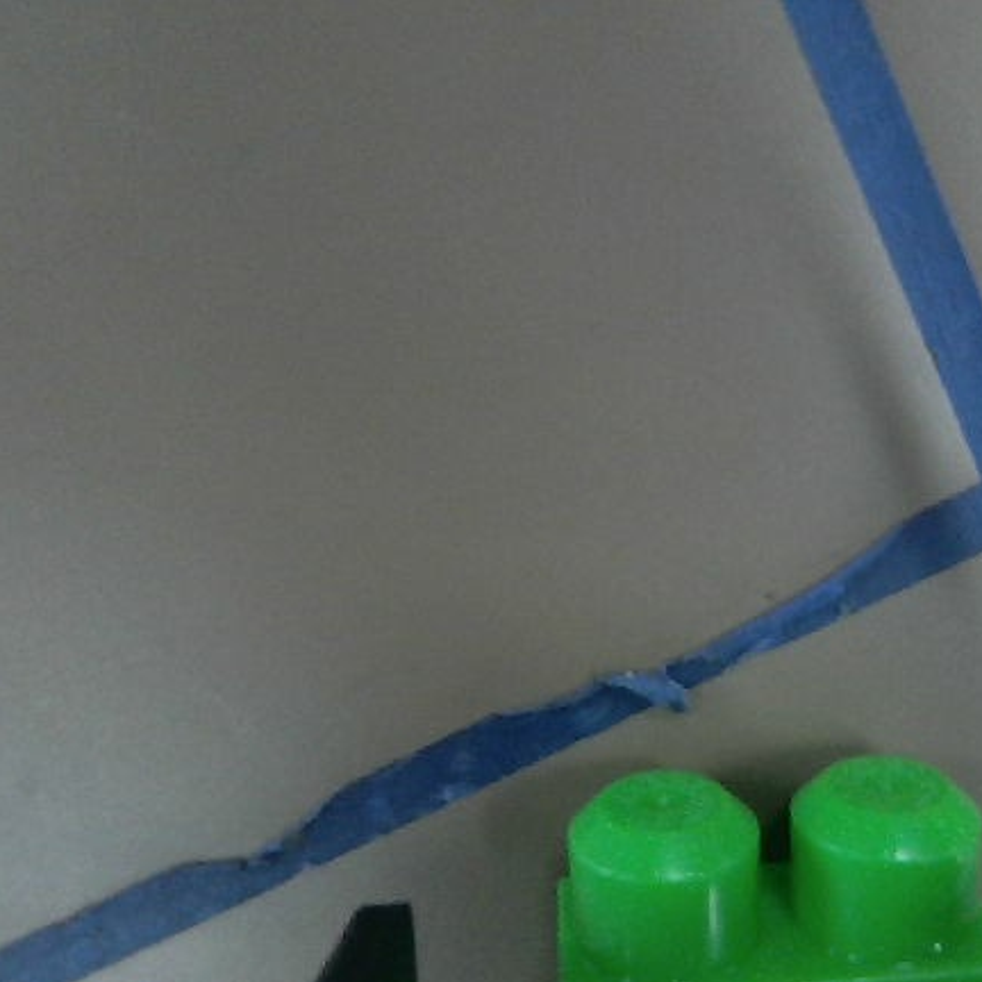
In this picture, the green block at column 853, row 964 is left of the gripper or right?
Options: right | left
right
